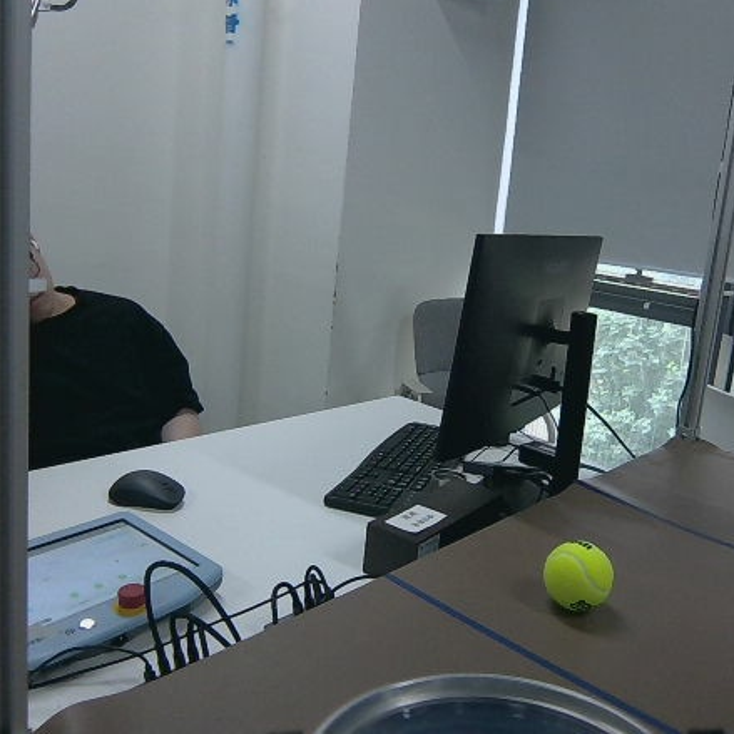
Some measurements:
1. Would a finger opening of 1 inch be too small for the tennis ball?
Yes.
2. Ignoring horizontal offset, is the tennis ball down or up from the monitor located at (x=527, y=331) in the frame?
Down.
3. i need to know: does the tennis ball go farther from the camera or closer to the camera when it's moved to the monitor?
Farther.
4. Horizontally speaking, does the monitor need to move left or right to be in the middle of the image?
Left.
